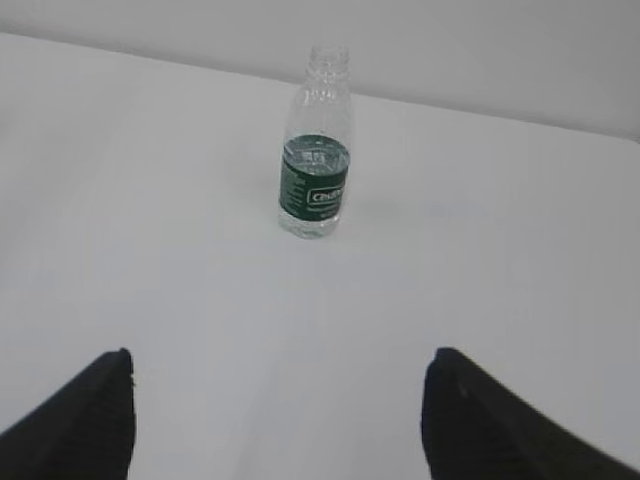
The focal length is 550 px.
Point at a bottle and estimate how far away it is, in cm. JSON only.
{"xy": [317, 144], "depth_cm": 45.4}
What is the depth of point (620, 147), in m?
0.65
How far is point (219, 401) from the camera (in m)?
0.40
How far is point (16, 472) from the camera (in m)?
0.07
